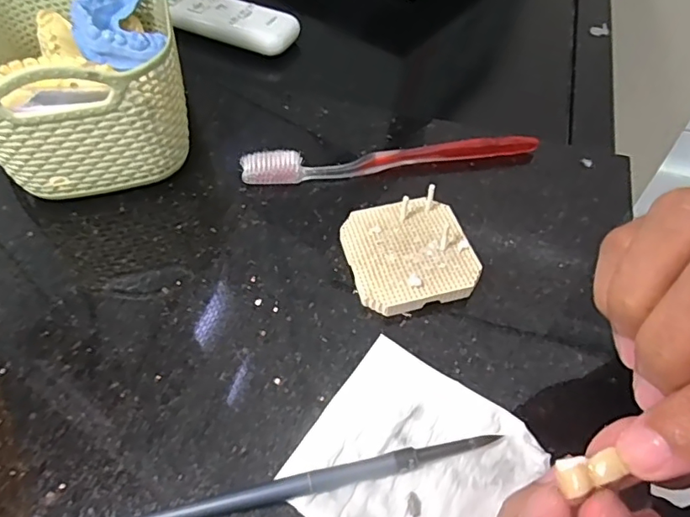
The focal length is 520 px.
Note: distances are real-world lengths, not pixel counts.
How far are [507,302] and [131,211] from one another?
22.1 cm

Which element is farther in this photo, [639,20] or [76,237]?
[639,20]

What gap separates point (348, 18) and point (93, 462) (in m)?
0.474

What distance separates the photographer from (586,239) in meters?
0.301

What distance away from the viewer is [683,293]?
12.6 cm

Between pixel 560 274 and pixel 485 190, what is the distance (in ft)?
0.231

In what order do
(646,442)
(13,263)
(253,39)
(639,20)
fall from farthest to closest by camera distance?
(639,20), (253,39), (13,263), (646,442)

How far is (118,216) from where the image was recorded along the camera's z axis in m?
0.308

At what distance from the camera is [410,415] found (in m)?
0.237

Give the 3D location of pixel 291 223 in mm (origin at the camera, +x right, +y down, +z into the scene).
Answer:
(-32, -21, 309)

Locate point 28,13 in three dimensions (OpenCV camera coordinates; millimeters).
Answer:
(-218, -170, 362)

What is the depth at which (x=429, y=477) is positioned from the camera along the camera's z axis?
22.2cm

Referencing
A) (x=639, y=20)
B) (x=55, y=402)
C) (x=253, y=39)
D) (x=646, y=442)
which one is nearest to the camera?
(x=646, y=442)

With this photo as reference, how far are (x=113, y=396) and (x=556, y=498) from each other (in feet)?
0.645

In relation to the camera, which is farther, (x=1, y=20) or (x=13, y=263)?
(x=1, y=20)

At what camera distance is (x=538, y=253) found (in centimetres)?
29.6

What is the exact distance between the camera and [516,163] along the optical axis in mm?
345

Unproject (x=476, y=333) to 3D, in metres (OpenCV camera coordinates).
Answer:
(0.067, 0.038, 0.266)

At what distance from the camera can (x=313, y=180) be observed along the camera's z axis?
1.070 feet

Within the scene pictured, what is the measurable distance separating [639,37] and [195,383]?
1.256m

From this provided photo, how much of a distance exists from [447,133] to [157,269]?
0.206 m

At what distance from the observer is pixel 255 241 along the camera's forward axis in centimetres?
30.0

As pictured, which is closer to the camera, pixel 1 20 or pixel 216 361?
pixel 216 361
